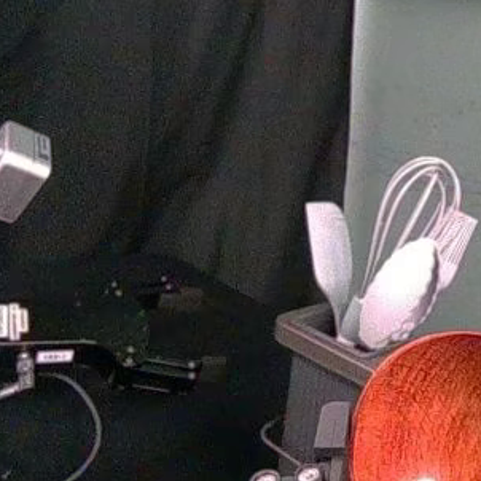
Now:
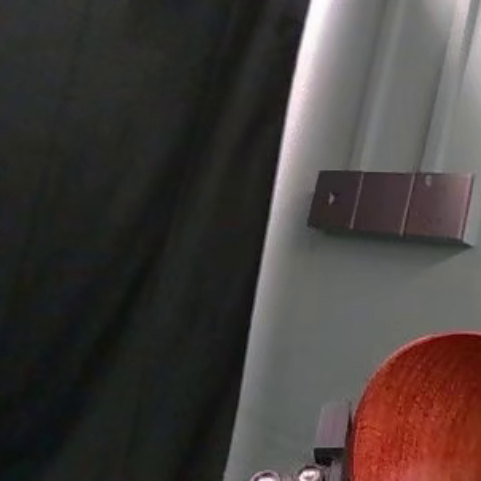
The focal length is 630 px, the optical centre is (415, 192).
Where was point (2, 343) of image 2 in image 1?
[154, 93]
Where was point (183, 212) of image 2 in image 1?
out of view
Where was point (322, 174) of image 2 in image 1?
out of view
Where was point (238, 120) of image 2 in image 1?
out of view
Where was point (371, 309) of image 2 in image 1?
[459, 49]
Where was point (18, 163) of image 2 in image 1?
out of view
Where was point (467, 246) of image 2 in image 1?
out of view
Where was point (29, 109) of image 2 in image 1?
out of view
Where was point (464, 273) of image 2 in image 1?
out of view
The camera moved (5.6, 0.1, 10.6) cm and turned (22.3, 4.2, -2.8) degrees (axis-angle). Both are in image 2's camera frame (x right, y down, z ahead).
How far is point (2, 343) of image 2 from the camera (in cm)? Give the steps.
Same point in image 1: (154, 93)
Lens distortion: too large to triangulate
Depth ≈ 72.8 cm
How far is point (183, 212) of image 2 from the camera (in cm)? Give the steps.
Same point in image 1: out of view, so can't triangulate
Depth ≈ 89.2 cm
